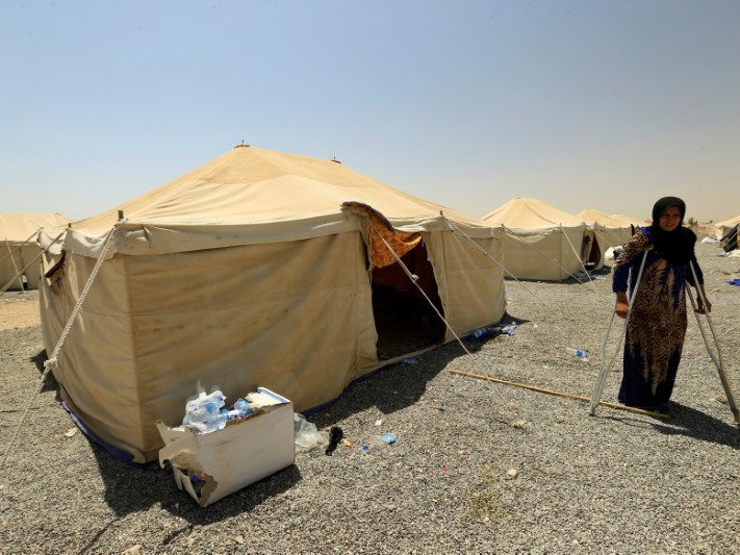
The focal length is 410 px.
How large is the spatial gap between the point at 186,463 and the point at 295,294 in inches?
74.6

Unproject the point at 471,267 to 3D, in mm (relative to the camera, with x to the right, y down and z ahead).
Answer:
(1740, -181, 7095)

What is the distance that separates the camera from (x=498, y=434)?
3.80m

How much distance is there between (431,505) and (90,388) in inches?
132

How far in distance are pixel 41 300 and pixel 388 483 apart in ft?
20.5

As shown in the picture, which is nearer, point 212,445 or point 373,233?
point 212,445

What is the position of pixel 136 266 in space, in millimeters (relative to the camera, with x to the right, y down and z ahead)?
(-1889, -93, 3215)

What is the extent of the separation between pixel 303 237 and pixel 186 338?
1480 millimetres

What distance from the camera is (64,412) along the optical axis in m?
4.41

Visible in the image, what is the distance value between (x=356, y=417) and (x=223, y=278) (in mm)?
1927

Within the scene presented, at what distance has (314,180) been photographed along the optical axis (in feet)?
20.0

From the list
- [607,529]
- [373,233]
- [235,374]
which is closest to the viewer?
[607,529]

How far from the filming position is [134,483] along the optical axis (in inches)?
123

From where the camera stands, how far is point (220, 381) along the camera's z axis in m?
3.68

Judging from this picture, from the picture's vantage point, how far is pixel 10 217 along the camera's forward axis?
48.8 ft

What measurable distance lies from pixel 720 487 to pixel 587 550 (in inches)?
51.7

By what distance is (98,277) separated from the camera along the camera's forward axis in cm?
347

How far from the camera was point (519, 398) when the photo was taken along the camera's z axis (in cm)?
455

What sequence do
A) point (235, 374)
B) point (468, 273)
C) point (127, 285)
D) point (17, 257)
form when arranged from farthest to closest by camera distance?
point (17, 257) → point (468, 273) → point (235, 374) → point (127, 285)

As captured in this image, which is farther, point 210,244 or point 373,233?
point 373,233

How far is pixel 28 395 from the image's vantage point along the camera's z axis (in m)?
4.89

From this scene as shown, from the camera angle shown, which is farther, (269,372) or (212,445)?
(269,372)

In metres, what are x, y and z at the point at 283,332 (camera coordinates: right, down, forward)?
(-0.89, 0.56, 4.14)
